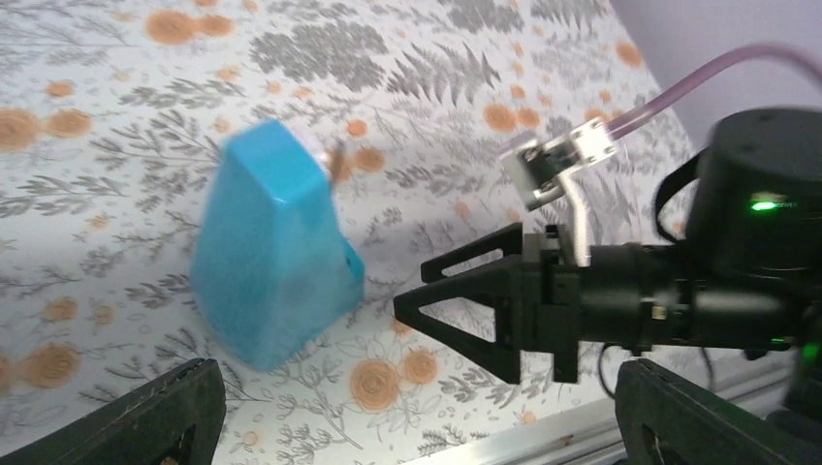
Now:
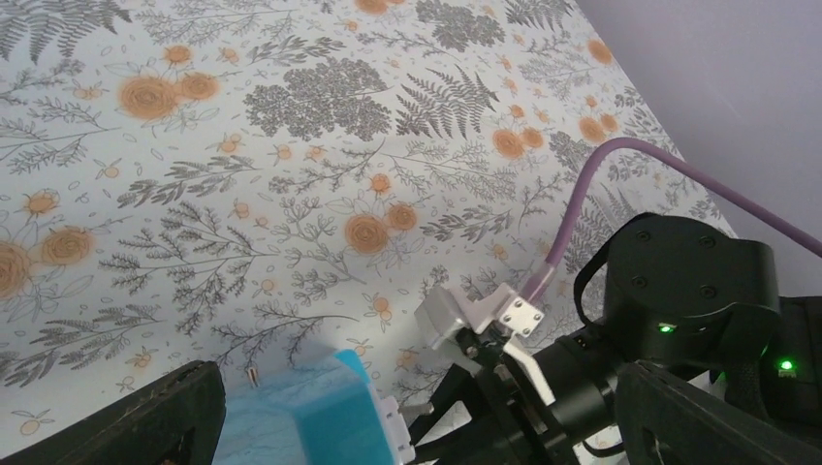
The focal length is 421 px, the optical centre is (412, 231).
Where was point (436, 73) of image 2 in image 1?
[441, 47]
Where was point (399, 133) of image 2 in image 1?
[389, 90]
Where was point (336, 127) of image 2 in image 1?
[329, 76]
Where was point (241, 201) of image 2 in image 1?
[224, 118]
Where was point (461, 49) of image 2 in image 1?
[473, 31]
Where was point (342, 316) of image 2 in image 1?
hidden
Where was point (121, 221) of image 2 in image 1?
[117, 115]
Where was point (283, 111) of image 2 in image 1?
[283, 56]
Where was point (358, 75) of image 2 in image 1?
[362, 37]
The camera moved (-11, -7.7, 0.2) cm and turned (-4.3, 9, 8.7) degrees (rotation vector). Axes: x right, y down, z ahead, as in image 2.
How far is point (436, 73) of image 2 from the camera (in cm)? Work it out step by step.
Match in image 1: (441, 47)
Lens distortion: small
With the camera's turn undone = (441, 47) rotated by (4.3, -9, -8.7) degrees = (343, 9)
Disparity in x = 343 - 436 = -93 px
Pixels from centre = 343 - 412 = -69 px
Depth = (focal length · move right - pixels from centre · move ahead) / disparity = (421 · (-11) - (-69) · 0.2) / (-93) = (-4631 - (-13.8)) / (-93) = -4617.2 / (-93) = 49.6 cm
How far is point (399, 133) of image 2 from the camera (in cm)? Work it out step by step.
Match in image 1: (389, 90)
Lens distortion: small
With the camera's turn undone = (389, 90) rotated by (4.3, -9, -8.7) degrees = (295, 60)
Disparity in x = 295 - 399 = -104 px
Pixels from centre = 295 - 412 = -117 px
Depth = (focal length · move right - pixels from centre · move ahead) / disparity = (421 · (-11) - (-117) · 0.2) / (-104) = (-4631 - (-23.4)) / (-104) = -4607.6 / (-104) = 44.3 cm
